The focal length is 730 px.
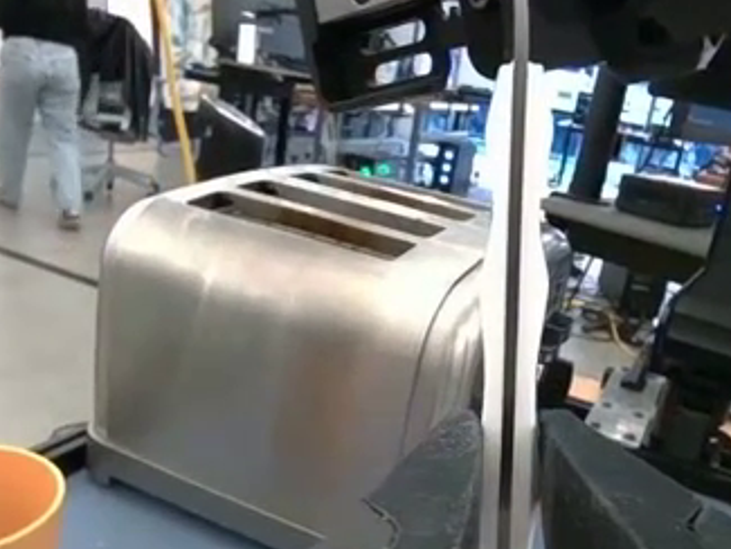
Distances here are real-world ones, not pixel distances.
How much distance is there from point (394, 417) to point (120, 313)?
0.598 feet

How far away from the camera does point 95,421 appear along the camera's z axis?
0.482 meters

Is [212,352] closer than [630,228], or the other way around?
[212,352]

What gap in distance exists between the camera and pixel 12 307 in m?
3.284

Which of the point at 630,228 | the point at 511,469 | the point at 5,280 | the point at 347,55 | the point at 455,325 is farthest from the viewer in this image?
the point at 5,280

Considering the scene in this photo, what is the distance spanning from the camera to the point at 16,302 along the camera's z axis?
10.986ft

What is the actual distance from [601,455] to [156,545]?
0.410 m

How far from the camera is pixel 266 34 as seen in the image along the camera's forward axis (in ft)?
15.660

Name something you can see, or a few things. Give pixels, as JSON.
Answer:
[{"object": "spoon handle", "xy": [502, 322]}]

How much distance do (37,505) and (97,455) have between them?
17.2cm

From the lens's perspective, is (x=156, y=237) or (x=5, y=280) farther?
(x=5, y=280)

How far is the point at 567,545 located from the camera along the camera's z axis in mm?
83

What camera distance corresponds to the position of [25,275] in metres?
3.679

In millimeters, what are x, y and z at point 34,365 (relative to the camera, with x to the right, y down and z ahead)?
(-1193, 338, 2771)

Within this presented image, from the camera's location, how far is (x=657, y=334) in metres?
0.572

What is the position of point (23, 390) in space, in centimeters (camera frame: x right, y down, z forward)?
(-115.3, 40.0, 258.7)

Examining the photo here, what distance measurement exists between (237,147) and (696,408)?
1.135m

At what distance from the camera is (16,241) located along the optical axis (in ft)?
13.505
